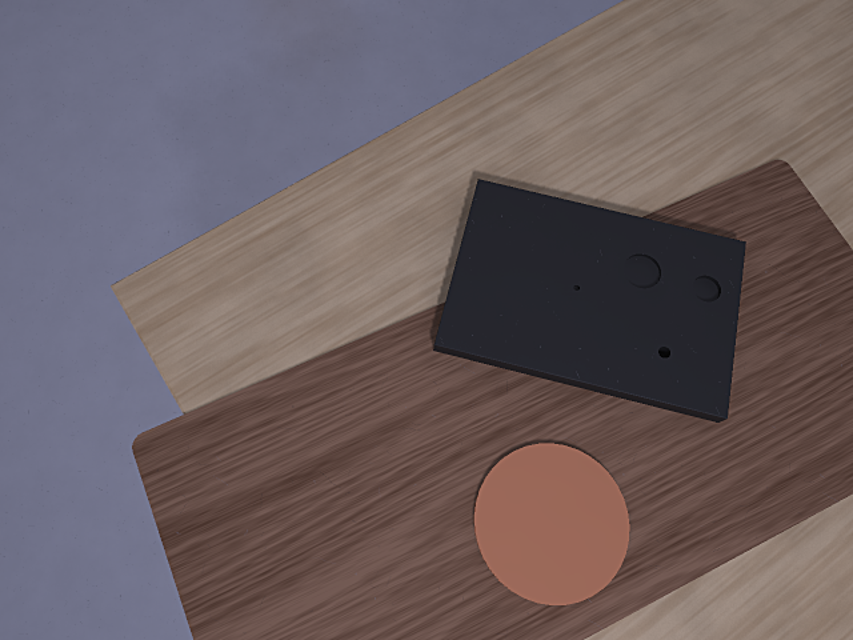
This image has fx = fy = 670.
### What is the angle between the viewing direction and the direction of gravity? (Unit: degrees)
20 deg.

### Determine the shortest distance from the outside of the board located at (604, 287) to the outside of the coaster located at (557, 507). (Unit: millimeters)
44 mm.

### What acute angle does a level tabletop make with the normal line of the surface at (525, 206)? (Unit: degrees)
90 deg.

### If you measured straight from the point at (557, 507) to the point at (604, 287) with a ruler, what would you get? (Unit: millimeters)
162 mm.

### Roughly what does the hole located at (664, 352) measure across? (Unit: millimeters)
9 mm.

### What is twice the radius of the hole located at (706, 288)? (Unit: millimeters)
21 mm.

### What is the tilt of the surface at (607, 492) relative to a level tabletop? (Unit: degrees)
0 deg.

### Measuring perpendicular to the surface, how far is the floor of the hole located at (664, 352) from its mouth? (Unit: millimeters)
12 mm.

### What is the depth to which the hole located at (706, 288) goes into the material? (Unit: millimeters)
4 mm.

